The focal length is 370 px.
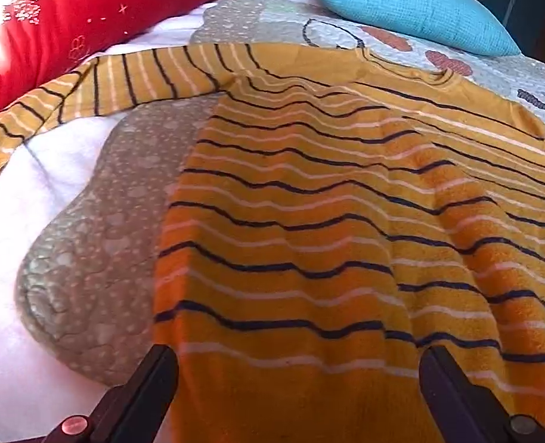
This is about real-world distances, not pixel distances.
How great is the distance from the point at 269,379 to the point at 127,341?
0.075 metres

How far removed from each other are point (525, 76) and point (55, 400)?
0.901 m

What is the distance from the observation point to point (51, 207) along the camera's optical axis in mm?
245

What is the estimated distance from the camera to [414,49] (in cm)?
56.7

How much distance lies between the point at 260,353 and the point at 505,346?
143 millimetres

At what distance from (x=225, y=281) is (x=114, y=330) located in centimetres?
6.6

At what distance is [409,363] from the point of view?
0.169 metres

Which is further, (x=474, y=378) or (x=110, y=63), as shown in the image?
(x=110, y=63)

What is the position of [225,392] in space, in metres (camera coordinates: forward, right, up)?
(0.144, -0.021, -0.073)

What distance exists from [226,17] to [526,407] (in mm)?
669

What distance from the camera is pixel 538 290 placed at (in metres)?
0.183

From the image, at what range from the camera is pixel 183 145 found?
0.307m

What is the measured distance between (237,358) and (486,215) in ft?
0.637

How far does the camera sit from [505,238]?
0.210 metres

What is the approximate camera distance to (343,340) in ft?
0.561

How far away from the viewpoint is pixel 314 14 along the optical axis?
651 mm

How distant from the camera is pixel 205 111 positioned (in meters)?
0.351

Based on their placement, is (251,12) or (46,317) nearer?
(46,317)

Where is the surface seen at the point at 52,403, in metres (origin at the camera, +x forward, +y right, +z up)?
(0.149, -0.118, -0.092)

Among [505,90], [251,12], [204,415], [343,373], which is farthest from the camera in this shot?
[251,12]

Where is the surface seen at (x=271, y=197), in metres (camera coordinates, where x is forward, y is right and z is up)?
(0.255, -0.001, 0.017)

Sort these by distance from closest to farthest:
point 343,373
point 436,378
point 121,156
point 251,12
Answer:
point 436,378 → point 343,373 → point 121,156 → point 251,12
